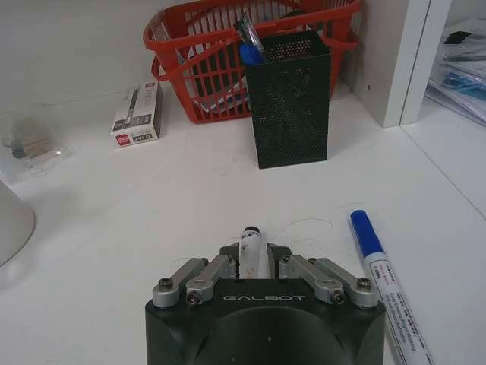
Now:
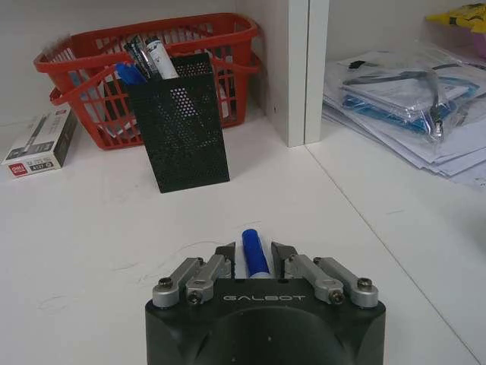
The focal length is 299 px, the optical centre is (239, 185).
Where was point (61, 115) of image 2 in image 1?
[150, 88]
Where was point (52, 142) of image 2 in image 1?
[149, 115]
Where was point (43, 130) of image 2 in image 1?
[138, 102]
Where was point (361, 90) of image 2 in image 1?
[469, 68]
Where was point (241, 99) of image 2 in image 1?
[333, 77]
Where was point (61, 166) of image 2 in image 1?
[158, 137]
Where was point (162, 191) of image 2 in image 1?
[260, 166]
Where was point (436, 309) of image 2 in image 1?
out of view
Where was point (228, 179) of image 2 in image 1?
[324, 158]
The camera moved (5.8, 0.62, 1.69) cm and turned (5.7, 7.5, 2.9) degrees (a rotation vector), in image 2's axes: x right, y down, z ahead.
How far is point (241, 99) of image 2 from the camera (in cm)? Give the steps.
Same point in image 1: (333, 77)
Lens distortion: small
With the camera's turn undone = (333, 77) rotated by (-5.7, -7.5, -2.9) degrees = (285, 109)
Parallax in x = 285 - 241 = 44 px
Pixels from centre = 285 - 239 = 46 px
Depth = (focal length × move right - pixels from centre × move ahead) / parallax = (299 × 5.8 - 46 × 1.69) / 44 = (1734.2 - 77.74) / 44 = 1656.46 / 44 = 37.6 cm
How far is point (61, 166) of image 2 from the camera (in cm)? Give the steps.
Same point in image 1: (158, 137)
Lens distortion: small
With the camera's turn undone = (158, 137) rotated by (-5.7, -7.5, -2.9) degrees = (114, 171)
Parallax in x = 114 - 61 = 53 px
Pixels from centre = 114 - 239 = -125 px
Depth = (focal length × move right - pixels from centre × move ahead) / parallax = (299 × 5.8 - (-125) × 1.69) / 53 = (1734.2 - (-211.25)) / 53 = 1945.45 / 53 = 36.7 cm
